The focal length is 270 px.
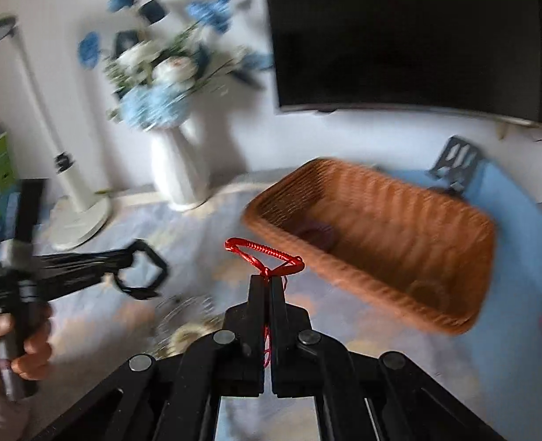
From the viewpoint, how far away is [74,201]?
45.8 centimetres

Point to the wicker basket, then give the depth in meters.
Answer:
[383, 229], 0.356 meters

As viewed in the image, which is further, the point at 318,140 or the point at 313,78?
the point at 318,140

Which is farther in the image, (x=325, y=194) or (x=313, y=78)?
(x=325, y=194)

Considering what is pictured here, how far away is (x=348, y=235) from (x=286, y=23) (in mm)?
285

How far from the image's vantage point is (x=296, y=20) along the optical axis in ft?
0.866

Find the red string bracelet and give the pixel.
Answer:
[263, 254]

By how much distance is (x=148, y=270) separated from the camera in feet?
1.173

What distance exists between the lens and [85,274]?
193mm

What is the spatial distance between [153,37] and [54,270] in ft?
1.282

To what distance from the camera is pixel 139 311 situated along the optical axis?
301 millimetres

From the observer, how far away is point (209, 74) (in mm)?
360

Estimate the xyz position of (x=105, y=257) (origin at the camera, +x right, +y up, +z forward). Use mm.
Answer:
(-173, -39, 246)

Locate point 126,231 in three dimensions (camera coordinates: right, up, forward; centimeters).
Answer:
(-25.3, -2.1, 43.0)

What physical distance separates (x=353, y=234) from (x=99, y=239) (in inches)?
16.78

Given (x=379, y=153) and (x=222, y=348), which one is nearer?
(x=222, y=348)

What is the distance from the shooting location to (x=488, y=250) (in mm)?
229

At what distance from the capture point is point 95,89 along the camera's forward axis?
402 mm

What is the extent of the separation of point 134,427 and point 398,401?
6.2cm
